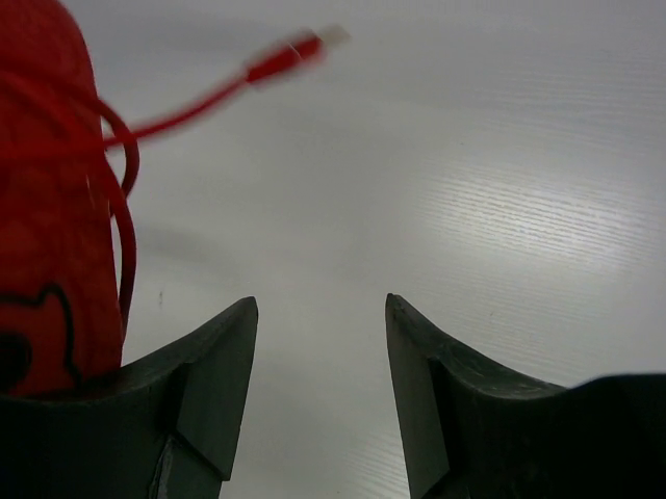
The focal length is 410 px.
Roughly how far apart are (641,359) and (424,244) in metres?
0.148

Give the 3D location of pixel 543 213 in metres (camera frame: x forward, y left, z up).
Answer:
(0.269, -0.137, 0.026)

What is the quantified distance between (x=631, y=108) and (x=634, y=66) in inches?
1.17

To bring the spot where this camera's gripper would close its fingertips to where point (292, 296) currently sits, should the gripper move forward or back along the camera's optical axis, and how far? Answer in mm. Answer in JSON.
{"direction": "forward", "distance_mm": 150}

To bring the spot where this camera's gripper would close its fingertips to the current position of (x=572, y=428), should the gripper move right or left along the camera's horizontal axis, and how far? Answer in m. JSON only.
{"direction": "right", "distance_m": 0.028}

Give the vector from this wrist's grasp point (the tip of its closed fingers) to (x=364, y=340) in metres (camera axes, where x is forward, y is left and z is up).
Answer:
(0.135, -0.026, -0.041)

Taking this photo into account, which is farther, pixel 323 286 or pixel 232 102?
pixel 232 102

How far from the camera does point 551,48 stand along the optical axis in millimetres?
283

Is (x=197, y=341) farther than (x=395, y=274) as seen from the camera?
No

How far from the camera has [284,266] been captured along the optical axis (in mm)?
304

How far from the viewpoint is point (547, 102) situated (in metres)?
0.278

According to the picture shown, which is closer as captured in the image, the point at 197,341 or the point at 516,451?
the point at 516,451

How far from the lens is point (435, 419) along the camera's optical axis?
0.076m

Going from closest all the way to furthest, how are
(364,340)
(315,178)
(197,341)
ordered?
(197,341), (364,340), (315,178)

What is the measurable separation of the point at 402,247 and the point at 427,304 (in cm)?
4.2

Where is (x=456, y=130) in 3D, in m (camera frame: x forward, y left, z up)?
(0.289, -0.085, 0.086)

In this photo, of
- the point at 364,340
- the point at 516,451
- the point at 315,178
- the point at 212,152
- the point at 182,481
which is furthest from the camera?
the point at 212,152

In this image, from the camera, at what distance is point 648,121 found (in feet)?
0.863

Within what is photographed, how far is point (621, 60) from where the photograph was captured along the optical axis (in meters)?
0.272

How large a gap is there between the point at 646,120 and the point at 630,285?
0.356 ft

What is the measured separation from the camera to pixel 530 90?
0.924 ft

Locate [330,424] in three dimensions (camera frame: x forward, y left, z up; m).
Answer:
(0.282, 0.003, -0.118)

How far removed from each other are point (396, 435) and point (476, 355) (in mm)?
206

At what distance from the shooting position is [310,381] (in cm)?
28.9

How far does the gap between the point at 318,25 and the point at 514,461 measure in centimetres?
34.4

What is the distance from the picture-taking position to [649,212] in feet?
0.839

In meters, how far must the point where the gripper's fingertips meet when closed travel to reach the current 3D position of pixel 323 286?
0.146
